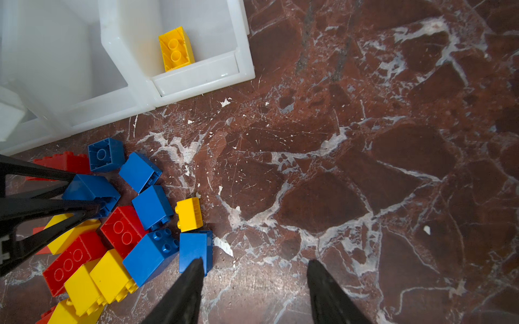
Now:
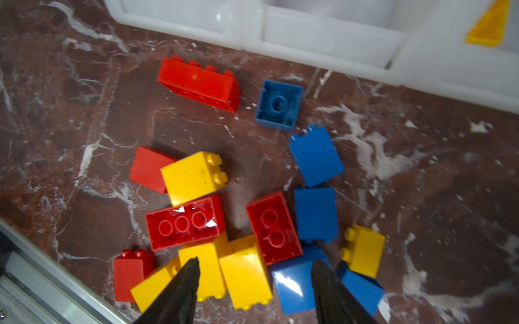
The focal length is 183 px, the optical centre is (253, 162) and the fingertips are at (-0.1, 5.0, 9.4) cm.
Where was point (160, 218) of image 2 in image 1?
[54, 270]
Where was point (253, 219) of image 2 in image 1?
[108, 233]
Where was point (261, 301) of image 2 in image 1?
[125, 286]
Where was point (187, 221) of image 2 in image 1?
[71, 261]
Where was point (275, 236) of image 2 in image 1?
[126, 237]
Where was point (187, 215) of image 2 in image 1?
[70, 256]
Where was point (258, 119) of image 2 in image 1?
[90, 169]
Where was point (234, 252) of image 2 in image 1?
[97, 263]
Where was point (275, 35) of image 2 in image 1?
[77, 119]
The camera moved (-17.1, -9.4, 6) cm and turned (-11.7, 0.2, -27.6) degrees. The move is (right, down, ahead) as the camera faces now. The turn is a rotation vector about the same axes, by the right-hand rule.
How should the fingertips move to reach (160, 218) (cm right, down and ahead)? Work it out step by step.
Same point in image 1: (54, 270)
Lens distortion: small
Without the rotation = (54, 270) rotated by (11.7, -0.2, 27.6) degrees = (43, 129)
Shift in x = 43 - 160 = -117 px
Pixels from centre = 43 - 253 = -210 px
Depth = (focal length × move right - pixels from centre × move ahead) / shift = (183 × (-17.1) - (-210) × 6) / (-117) = (-3129.3 - (-1260)) / (-117) = -1869.3 / (-117) = 16.0 cm
Right of the camera ≈ -8.1 cm
Down from the camera ≈ 4.6 cm
From the fingertips = (right, down, depth) - fingertips = (-8.1, 4.6, 16.0) - (-0.1, 5.0, 9.4) = (-8.0, -0.4, 6.6) cm
Between the fingers? no
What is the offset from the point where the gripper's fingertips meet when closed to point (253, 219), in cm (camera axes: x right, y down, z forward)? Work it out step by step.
Same point in image 1: (108, 233)
Lens distortion: small
Without the rotation = (108, 233) rotated by (11.7, -0.2, 27.6) degrees = (102, 122)
Shift in x = 102 - 253 = -151 px
Pixels from centre = 102 - 253 = -151 px
Depth = (focal length × move right - pixels from centre × move ahead) / shift = (183 × (-17.1) - (-151) × 6) / (-151) = (-3129.3 - (-906)) / (-151) = -2223.3 / (-151) = 14.7 cm
Right of the camera ≈ 0.0 cm
Down from the camera ≈ 4.3 cm
From the fingertips = (right, down, depth) - fingertips = (0.0, 4.3, 14.7) - (-0.1, 5.0, 9.4) = (0.1, -0.7, 5.3) cm
Between the fingers? no
